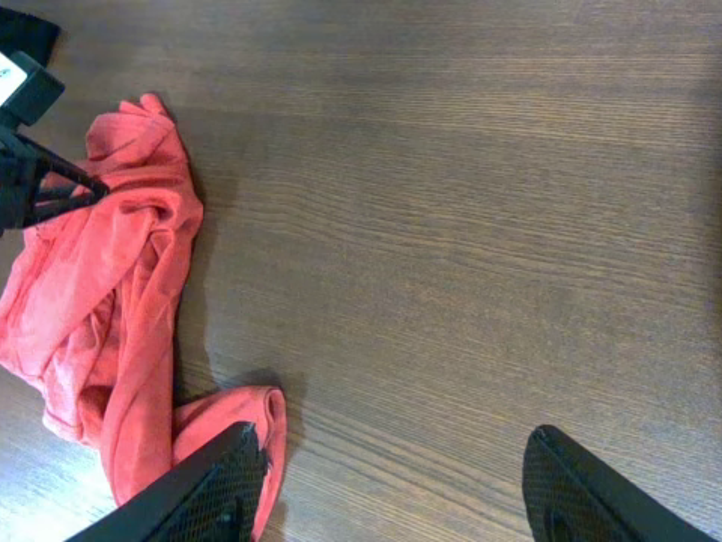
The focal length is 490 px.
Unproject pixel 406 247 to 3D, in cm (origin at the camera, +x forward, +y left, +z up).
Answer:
(38.1, -3.6, 1.8)

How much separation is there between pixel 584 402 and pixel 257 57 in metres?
0.41

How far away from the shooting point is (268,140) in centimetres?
45.1

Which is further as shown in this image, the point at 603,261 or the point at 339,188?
the point at 339,188

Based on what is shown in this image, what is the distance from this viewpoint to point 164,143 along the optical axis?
18.84 inches

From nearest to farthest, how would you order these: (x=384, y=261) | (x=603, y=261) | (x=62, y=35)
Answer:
(x=603, y=261) → (x=384, y=261) → (x=62, y=35)

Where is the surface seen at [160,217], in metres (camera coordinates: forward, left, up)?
(0.452, 0.181, 0.048)

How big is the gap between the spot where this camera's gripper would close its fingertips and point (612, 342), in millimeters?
270

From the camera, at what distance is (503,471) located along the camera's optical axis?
0.33 meters

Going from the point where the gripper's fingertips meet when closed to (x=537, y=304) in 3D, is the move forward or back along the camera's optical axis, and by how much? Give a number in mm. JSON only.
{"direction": "forward", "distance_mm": 240}

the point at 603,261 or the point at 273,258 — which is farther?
the point at 273,258

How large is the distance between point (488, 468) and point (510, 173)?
8.31 inches

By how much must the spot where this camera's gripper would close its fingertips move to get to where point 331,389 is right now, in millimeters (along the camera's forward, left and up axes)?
(293, 28, -59)

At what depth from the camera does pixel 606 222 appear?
0.32 m

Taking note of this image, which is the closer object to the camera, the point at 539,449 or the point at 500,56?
the point at 539,449

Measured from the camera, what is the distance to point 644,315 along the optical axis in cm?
30.6

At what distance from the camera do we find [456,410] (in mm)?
346

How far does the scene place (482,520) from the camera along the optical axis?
0.33m

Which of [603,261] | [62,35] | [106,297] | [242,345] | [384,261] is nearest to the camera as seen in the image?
[603,261]

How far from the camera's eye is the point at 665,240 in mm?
307

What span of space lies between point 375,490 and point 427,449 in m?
0.05

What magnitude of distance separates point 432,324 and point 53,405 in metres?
0.36

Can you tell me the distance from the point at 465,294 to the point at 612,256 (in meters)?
0.10

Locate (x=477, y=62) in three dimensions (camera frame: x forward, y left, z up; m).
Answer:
(0.380, -0.093, 0.165)

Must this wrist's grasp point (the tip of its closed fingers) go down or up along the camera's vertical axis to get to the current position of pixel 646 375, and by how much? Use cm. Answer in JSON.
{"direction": "down", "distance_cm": 3.2}

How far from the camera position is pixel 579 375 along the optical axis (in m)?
0.32

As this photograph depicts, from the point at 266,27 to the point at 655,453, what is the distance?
1.566 ft
